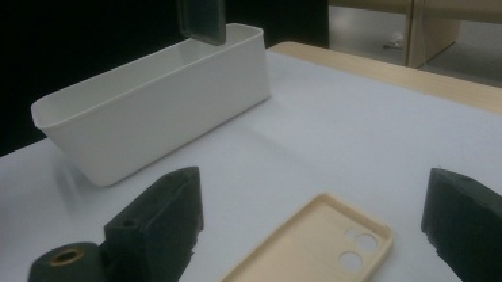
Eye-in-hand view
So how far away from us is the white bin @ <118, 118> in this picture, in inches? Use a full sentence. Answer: From the lens, the white bin @ <118, 118> is about 12.3 in away.
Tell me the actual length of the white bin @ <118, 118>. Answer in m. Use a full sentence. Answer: In the real world, the longest dimension of the white bin @ <118, 118> is about 0.257 m.
